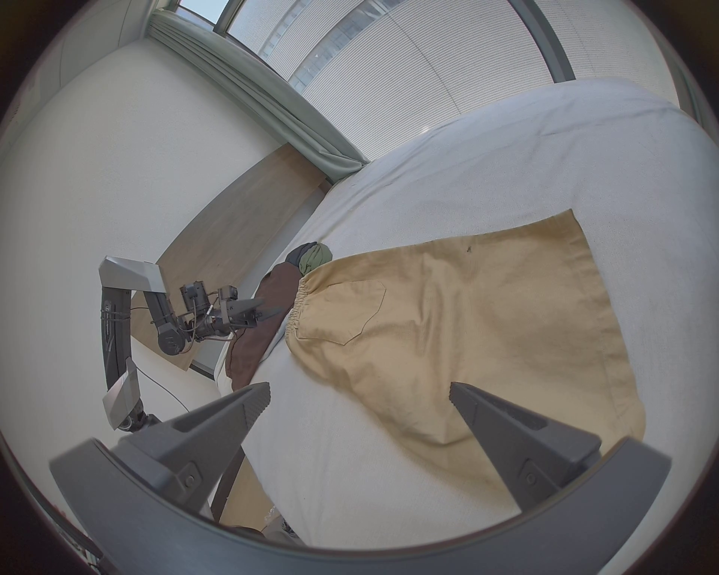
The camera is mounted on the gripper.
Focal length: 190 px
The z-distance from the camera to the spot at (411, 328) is 22 cm.
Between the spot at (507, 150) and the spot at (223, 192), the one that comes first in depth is the spot at (507, 150).
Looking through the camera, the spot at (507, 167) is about 28 cm away.
